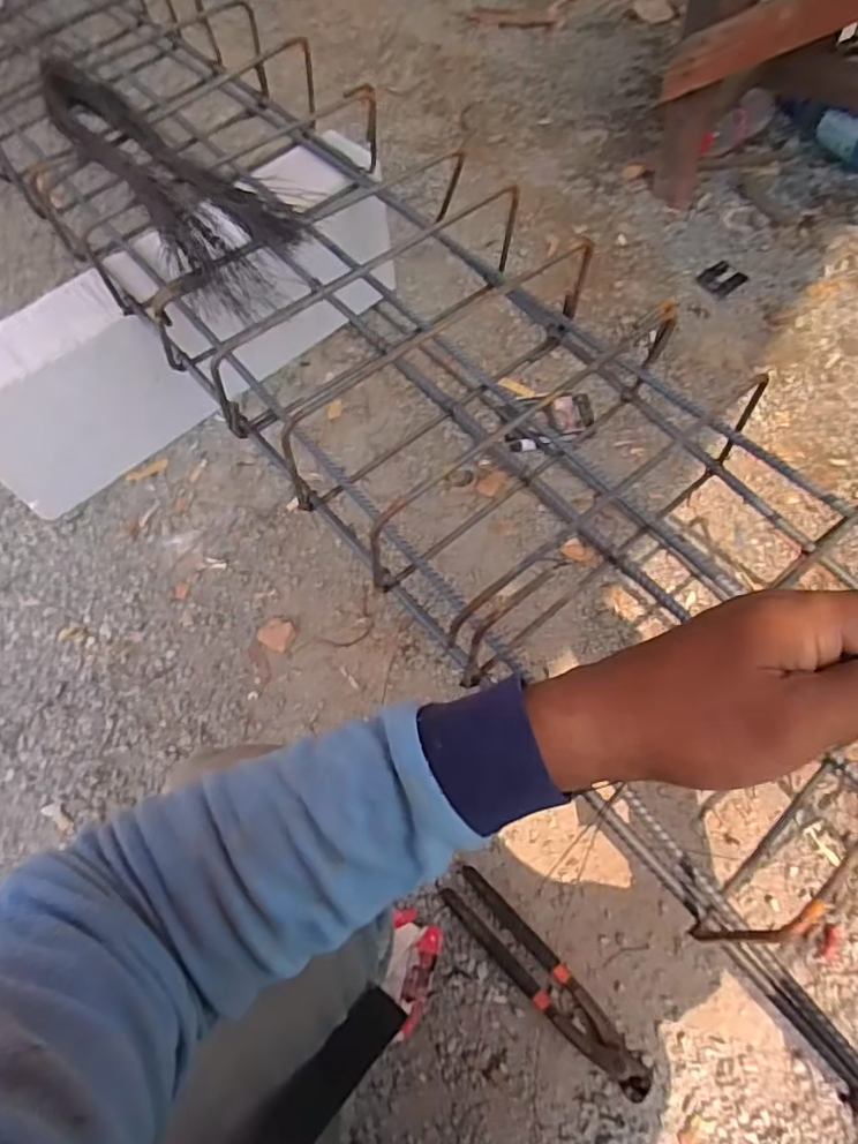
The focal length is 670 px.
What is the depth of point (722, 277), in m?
0.986
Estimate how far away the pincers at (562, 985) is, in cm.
59.9
